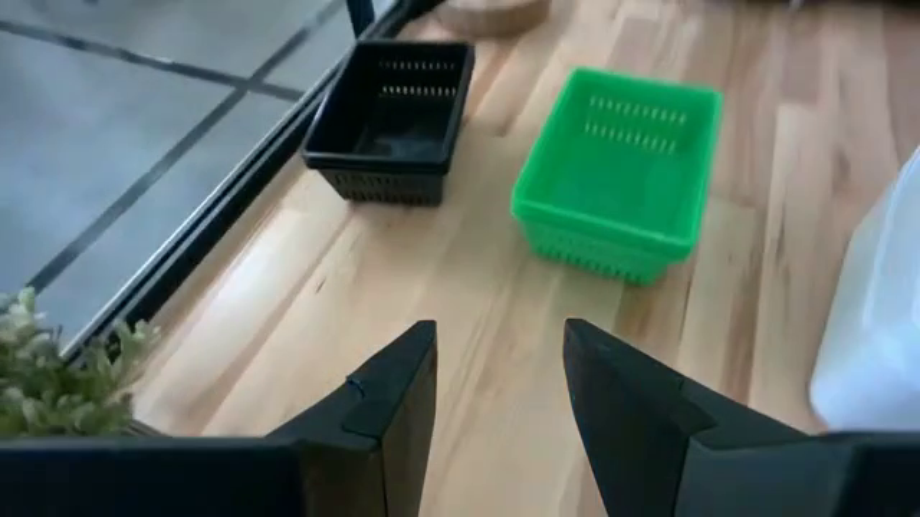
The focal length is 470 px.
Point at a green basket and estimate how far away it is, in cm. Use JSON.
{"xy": [608, 198], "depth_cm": 37.5}
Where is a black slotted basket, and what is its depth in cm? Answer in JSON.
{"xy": [381, 135], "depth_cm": 43.5}
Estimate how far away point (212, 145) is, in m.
1.90
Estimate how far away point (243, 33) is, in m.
2.38
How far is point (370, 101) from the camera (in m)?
0.45
